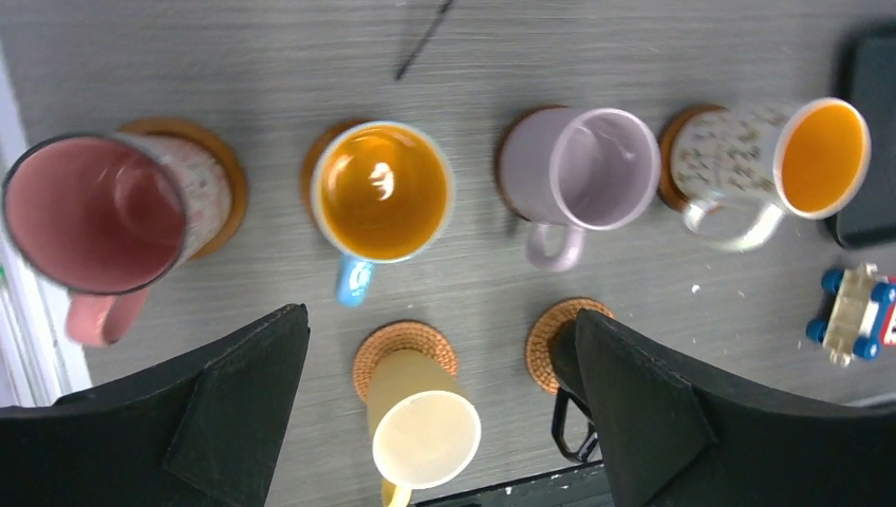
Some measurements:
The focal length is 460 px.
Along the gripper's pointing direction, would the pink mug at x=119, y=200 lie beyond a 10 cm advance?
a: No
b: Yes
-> b: Yes
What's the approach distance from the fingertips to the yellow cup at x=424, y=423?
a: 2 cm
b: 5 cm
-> b: 5 cm
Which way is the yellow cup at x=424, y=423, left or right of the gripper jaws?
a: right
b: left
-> b: left
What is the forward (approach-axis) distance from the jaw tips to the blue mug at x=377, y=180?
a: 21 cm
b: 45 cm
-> a: 21 cm
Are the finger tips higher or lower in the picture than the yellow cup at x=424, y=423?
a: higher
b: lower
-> a: higher
